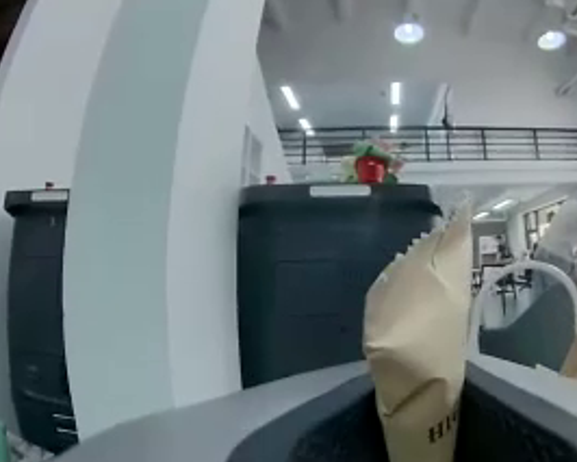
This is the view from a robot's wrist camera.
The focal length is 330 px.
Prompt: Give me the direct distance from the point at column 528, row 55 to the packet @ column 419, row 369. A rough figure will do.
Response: In the real scene, the point at column 528, row 55 and the packet @ column 419, row 369 are separated by 323 inches, point to point.

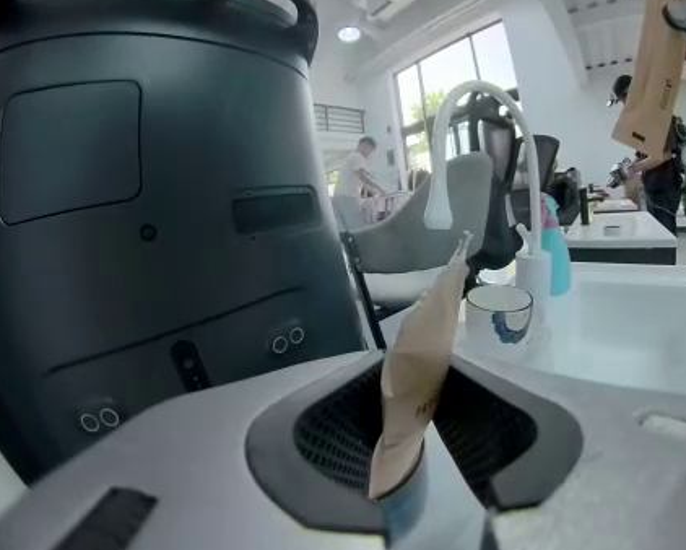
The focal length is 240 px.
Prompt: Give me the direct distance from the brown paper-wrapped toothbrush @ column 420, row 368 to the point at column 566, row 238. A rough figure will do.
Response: In the real scene, the brown paper-wrapped toothbrush @ column 420, row 368 and the point at column 566, row 238 are separated by 39 inches, point to point.

